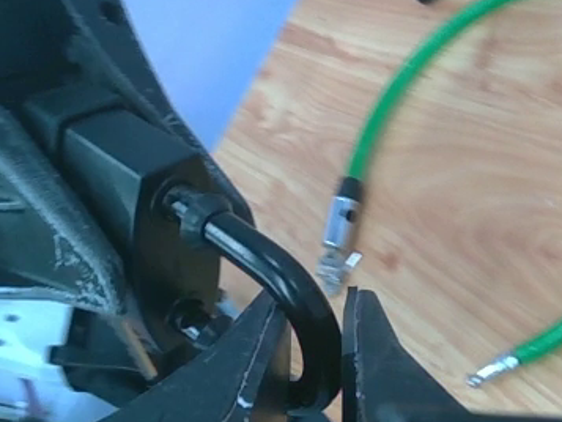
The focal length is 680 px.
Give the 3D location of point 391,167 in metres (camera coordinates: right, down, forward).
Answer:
(0.086, -0.033, 0.521)

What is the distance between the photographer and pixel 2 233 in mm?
173

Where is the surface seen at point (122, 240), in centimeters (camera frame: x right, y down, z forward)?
(-3.4, 0.6, 14.8)

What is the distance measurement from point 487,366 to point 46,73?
28.3 cm

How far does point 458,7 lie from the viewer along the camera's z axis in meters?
0.53

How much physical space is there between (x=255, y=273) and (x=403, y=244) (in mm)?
357

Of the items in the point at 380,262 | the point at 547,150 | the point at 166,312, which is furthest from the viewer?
the point at 380,262

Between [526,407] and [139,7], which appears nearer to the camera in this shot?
[526,407]

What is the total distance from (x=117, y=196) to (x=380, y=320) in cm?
6.3

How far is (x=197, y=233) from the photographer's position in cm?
14.2

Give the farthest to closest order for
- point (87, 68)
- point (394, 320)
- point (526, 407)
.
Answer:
1. point (394, 320)
2. point (526, 407)
3. point (87, 68)

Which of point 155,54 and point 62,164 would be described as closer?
point 62,164

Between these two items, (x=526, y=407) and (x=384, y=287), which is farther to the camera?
(x=384, y=287)

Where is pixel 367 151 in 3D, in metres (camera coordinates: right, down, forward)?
(0.070, -0.047, 0.540)

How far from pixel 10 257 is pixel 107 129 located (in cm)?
4.5

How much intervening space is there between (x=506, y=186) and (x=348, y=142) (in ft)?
0.59

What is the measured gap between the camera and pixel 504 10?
48.8 cm

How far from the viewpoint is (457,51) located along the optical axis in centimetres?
51.0

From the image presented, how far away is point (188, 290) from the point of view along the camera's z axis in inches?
6.25

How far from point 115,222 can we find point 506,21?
41.2 centimetres

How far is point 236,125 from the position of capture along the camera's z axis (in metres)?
0.75

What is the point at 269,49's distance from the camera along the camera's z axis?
761 mm

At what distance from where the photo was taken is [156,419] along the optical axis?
78mm
